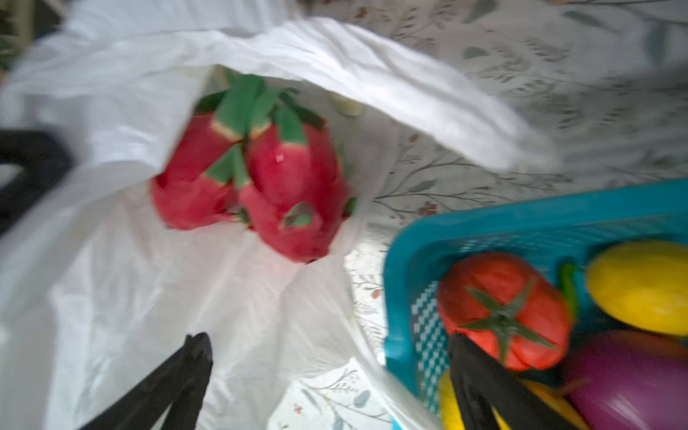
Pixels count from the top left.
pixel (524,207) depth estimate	12 centimeters
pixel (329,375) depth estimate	25 centimeters
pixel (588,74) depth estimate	20 centimeters
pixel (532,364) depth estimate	15 centimeters
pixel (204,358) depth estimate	9 centimeters
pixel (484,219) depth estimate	13 centimeters
